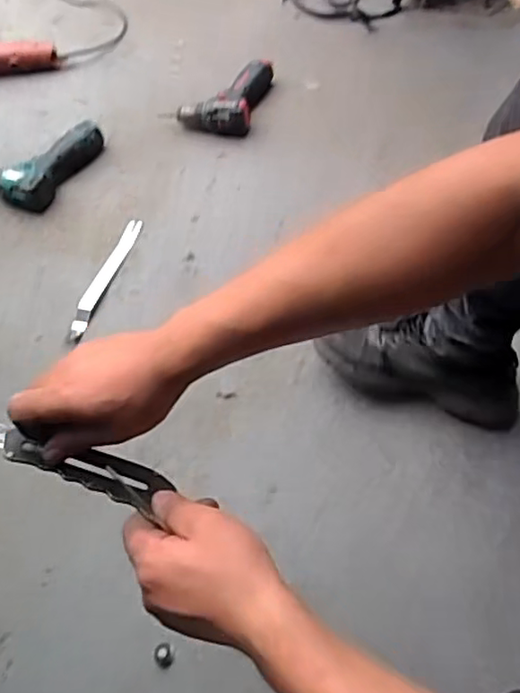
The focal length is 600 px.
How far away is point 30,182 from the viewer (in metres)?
1.01

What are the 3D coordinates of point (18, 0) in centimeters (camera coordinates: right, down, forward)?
(-61.6, -88.0, 143.5)

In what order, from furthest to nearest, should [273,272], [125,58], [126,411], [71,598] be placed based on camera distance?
[125,58] > [71,598] > [126,411] > [273,272]

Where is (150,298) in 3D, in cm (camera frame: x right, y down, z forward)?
(-16.5, -7.8, 91.4)

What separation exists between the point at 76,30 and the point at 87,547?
1.18 m

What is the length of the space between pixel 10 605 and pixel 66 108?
2.911 feet

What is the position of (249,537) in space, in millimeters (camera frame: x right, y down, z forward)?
(-6, 116, 401)

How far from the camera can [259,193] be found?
101.5 centimetres

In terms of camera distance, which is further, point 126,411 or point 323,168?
point 323,168

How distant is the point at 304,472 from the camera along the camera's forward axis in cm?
76.7

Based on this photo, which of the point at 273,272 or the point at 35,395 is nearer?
the point at 273,272

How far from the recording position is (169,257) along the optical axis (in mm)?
945

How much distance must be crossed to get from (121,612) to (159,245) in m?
0.51

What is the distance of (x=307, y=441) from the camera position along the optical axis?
0.78m

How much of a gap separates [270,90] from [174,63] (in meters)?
0.25

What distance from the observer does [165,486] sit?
45.6 centimetres

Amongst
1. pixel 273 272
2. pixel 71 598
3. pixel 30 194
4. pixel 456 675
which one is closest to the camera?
pixel 273 272

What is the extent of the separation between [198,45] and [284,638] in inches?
47.82

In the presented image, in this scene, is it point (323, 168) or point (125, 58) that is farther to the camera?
point (125, 58)

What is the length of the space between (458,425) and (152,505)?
1.488ft

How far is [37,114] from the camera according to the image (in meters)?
1.15

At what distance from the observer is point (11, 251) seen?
38.92 inches

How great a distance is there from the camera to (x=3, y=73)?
1268 mm
